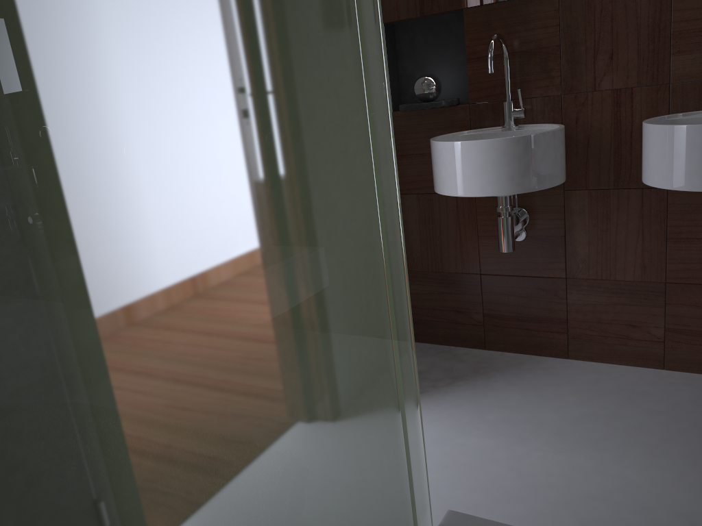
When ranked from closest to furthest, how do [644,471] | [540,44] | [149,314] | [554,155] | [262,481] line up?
[149,314]
[262,481]
[644,471]
[554,155]
[540,44]

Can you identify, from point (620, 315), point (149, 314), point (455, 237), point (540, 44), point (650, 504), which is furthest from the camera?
point (455, 237)

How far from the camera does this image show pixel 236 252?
487 mm

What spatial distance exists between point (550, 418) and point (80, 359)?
5.78ft

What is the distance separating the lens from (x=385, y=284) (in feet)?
2.34

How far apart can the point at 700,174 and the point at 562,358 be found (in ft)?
3.12

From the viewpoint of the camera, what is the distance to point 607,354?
85.6 inches

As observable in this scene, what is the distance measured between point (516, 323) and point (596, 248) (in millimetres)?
419

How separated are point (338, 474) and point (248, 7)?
457 mm

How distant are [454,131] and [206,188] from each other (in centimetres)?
187

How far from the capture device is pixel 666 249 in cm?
198

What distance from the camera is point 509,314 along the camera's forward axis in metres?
2.32

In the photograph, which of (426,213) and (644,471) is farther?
(426,213)

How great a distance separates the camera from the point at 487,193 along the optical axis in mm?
1792

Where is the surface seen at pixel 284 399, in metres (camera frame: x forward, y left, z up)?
(0.55, 0.06, -0.12)

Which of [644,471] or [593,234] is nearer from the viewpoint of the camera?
[644,471]

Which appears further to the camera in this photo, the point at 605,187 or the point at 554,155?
the point at 605,187

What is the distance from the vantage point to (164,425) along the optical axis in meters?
0.43

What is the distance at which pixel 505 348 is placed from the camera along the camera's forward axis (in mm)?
2367

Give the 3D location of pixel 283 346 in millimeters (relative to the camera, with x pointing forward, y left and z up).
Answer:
(545, 61, -75)

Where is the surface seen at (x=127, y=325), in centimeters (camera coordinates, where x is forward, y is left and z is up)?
(40, 15, -4)

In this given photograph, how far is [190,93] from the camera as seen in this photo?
0.44m

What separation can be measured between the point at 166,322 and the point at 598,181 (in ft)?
6.17
